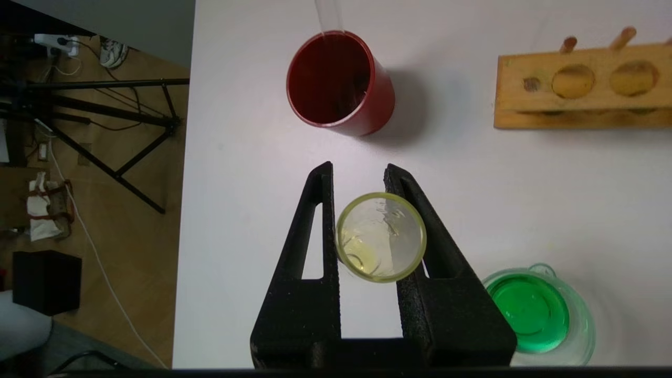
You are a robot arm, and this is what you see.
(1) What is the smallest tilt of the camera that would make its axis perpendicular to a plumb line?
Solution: 66°
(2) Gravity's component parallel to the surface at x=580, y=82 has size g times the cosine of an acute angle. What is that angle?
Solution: 83°
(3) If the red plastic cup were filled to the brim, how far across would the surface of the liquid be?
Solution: 7.7 cm
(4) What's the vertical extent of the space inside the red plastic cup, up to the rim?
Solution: 9.3 cm
